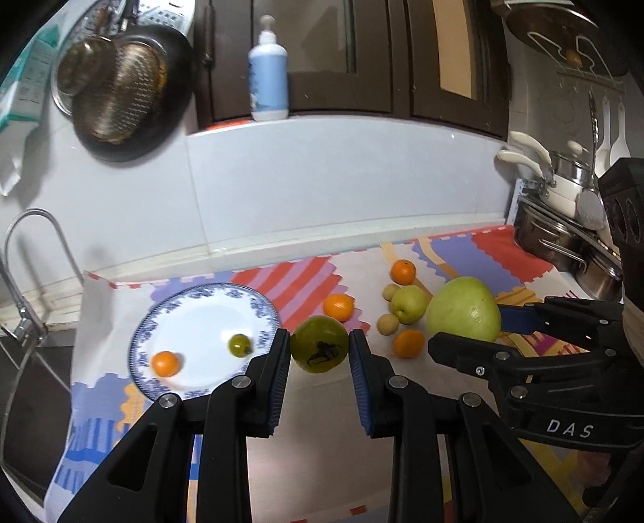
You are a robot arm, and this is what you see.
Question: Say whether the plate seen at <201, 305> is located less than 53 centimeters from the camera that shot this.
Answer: yes

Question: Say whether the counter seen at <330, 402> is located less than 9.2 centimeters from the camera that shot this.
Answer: no

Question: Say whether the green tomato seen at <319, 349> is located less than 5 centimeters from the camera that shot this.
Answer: no

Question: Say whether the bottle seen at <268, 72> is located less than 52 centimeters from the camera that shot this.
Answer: yes

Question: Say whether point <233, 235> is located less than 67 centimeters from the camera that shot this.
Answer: yes

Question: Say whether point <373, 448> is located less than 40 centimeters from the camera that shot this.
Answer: yes

